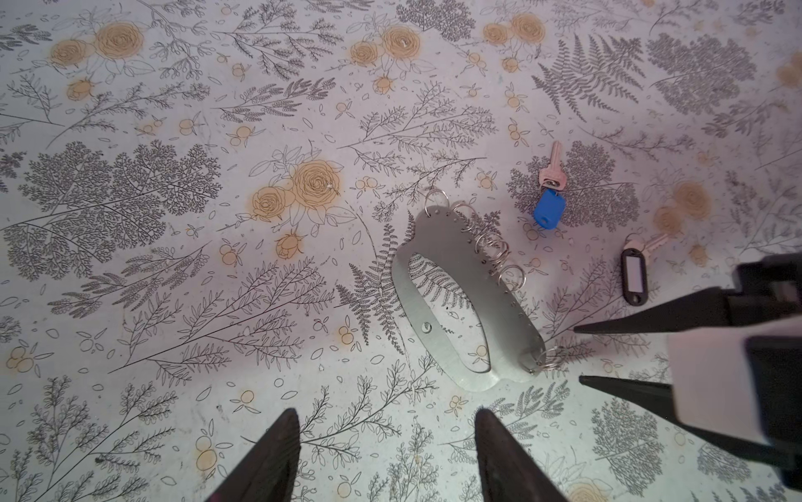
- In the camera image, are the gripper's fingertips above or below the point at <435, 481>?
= above
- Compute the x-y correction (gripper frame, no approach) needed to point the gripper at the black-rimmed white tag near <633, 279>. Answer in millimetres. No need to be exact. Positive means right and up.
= [221, -36]
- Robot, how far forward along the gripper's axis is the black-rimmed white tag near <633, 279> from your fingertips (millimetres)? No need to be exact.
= 154
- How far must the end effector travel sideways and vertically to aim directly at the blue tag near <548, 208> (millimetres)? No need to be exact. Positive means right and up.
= [145, 17]
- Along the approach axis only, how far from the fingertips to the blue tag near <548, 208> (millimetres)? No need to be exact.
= 180
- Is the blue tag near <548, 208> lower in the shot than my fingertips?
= no
